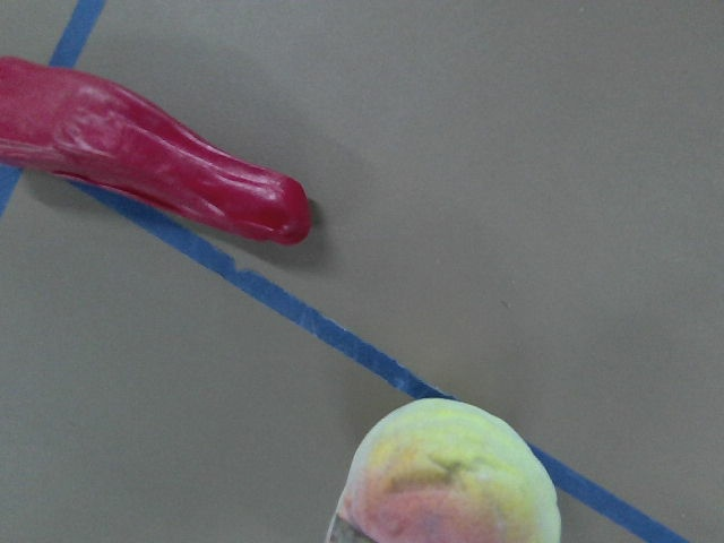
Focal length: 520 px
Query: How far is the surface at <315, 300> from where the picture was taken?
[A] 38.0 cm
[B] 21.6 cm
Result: B
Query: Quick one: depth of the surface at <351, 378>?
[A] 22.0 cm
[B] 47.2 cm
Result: A
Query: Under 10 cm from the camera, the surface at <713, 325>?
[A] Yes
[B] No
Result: B
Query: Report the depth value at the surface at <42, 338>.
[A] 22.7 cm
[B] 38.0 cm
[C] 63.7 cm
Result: A
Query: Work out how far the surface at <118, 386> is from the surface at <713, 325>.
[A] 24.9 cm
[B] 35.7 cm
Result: A
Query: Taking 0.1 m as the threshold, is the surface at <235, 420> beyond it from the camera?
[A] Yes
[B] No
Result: A
